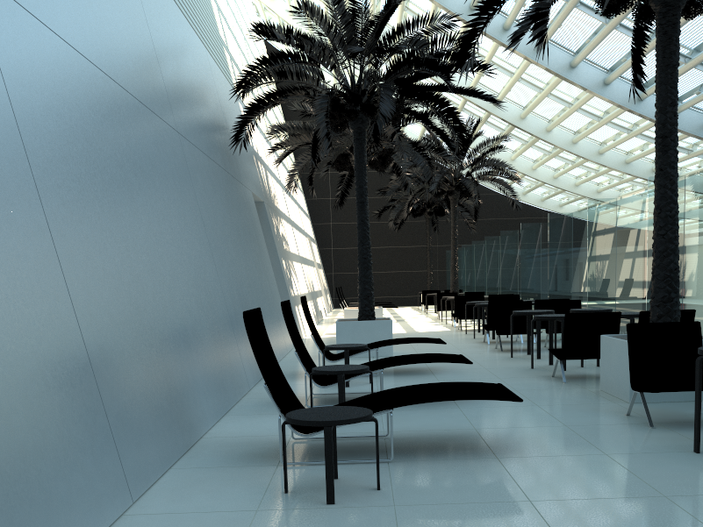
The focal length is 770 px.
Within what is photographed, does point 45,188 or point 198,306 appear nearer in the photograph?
point 45,188

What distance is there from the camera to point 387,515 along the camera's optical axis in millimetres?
4245

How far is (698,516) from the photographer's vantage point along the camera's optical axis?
4010mm

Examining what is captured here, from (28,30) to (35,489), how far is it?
327 centimetres

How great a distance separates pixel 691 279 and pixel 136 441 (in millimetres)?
8073

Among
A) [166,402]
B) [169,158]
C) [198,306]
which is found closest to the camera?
[166,402]

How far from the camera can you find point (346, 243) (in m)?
38.8

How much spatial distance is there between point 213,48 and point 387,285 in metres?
23.5

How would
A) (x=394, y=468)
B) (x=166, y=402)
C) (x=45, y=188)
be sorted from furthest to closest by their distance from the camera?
(x=166, y=402)
(x=394, y=468)
(x=45, y=188)

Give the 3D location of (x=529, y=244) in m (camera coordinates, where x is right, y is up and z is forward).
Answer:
(4.42, 0.47, 19.12)

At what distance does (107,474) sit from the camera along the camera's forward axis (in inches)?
174

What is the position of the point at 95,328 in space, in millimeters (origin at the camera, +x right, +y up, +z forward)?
(-1638, -421, 4953)

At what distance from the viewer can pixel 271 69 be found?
42.4 ft

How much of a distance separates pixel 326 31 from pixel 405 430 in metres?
9.42

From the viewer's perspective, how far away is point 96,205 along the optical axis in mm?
5733

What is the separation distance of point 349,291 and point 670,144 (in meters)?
30.7

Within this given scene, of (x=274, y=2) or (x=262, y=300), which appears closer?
(x=262, y=300)

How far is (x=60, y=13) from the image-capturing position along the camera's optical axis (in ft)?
20.6

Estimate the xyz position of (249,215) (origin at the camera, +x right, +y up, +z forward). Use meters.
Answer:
(-1.89, 0.87, 14.62)

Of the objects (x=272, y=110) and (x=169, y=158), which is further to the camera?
(x=272, y=110)

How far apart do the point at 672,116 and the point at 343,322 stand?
267 inches

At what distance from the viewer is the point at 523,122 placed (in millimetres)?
26070

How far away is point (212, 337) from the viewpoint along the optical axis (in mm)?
8374
